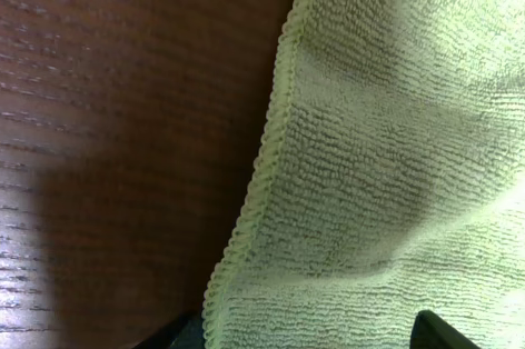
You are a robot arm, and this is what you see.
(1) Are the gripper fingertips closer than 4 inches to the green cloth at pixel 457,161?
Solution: yes
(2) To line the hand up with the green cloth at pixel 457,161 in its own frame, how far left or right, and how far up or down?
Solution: right: 2.1 inches, up: 1.2 inches
